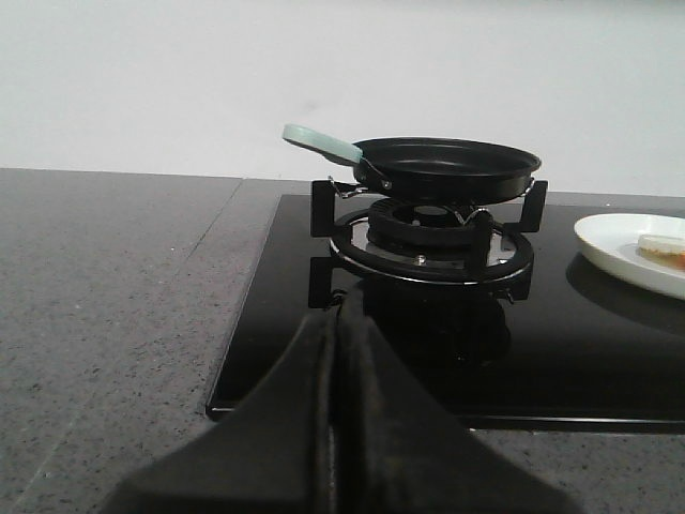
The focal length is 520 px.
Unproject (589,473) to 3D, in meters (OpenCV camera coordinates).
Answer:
(0.106, 0.104, 0.228)

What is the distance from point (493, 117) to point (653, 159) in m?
0.234

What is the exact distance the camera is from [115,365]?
0.288 metres

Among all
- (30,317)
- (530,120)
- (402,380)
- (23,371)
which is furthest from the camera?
(530,120)

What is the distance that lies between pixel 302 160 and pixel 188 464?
67.3cm

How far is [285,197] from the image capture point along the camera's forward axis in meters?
0.634

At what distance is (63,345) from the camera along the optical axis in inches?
12.05

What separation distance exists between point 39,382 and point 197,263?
0.170 metres

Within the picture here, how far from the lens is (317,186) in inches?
17.13

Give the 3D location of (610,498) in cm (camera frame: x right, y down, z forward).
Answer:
(10.9, 10.8, 21.6)

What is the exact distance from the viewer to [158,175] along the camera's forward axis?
28.33 inches

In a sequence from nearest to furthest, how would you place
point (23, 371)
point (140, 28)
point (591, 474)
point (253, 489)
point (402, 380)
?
point (253, 489)
point (402, 380)
point (591, 474)
point (23, 371)
point (140, 28)

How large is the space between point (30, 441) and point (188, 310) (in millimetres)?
131

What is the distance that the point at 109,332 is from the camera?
32.1 cm

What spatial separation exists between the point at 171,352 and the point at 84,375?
45 mm

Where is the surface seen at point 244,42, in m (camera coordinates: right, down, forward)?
(-0.124, -0.239, 0.662)

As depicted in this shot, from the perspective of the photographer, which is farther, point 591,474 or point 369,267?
point 369,267

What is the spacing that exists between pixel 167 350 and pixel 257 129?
17.74 inches

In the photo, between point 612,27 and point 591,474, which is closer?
point 591,474

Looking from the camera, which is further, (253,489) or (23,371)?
(23,371)

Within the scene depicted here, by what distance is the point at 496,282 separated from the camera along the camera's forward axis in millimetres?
406

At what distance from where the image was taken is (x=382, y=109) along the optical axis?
698 mm

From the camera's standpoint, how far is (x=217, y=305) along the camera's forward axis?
361mm
